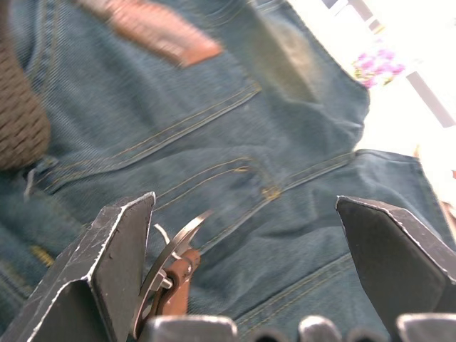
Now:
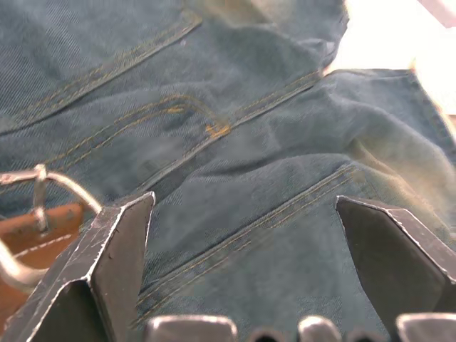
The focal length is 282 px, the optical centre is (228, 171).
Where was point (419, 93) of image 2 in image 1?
[422, 180]
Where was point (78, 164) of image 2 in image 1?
[162, 211]
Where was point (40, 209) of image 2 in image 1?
hidden
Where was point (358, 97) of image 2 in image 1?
[378, 177]
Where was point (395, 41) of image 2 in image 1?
[405, 128]
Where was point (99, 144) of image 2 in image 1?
[180, 193]
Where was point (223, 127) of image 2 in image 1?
[275, 191]
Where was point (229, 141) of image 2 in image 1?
[280, 205]
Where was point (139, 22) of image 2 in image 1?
[214, 83]
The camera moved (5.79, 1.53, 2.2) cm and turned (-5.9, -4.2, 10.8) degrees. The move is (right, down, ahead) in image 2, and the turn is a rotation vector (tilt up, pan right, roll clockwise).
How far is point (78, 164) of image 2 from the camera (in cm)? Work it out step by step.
In image 1: (162, 211)
Lens distortion: small
Corrected for the turn = (162, 211) rotated by (5.9, 4.2, -10.8) degrees = (190, 191)
Disparity in x = 190 - 78 = 112 px
Pixels from centre = 190 - 228 = -38 px
Depth = (focal length · move right - pixels from centre · move ahead) / disparity = (282 · 5.79 - (-38) · 2.2) / 112 = (1632.78 - (-83.6)) / 112 = 1716.38 / 112 = 15.3 cm
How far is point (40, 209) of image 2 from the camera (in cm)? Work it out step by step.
In image 1: hidden, so can't triangulate
Estimated depth ≈ 12.3 cm
